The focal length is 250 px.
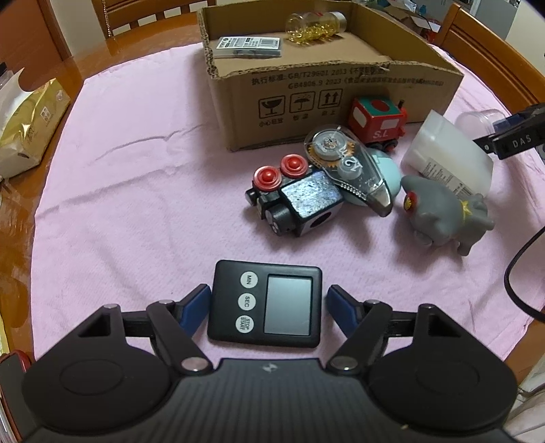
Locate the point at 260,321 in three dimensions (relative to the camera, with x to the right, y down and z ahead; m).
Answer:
(-0.005, 0.053, 0.139)

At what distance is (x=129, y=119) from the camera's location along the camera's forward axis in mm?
236

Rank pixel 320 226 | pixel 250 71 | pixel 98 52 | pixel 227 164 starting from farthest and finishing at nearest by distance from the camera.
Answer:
pixel 98 52 > pixel 227 164 > pixel 320 226 > pixel 250 71

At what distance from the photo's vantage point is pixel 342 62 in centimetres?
14.8

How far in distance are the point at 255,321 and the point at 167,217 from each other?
104 mm

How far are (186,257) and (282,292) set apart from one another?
73 millimetres

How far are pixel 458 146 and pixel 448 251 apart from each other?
0.09 metres

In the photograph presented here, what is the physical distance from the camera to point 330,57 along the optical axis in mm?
268

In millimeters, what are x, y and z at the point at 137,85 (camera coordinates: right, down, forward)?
(-178, -194, 267)

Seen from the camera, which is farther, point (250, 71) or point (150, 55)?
point (150, 55)

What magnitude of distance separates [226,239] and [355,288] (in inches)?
3.76

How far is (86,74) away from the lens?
0.31 metres

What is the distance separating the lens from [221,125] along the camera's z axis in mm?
186

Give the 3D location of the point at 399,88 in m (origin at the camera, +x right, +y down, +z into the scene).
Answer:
(0.115, -0.125, 0.179)

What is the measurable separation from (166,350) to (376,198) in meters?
0.14

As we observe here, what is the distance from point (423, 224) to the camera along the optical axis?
0.15 m

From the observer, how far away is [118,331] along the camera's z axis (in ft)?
0.23

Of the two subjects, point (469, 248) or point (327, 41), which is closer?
point (469, 248)

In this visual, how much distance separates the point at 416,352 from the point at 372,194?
11.4 cm

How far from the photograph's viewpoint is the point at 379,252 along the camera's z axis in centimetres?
17.3

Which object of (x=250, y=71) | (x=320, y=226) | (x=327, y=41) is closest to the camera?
(x=250, y=71)

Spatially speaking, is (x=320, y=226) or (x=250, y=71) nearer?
(x=250, y=71)

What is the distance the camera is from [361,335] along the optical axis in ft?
0.25
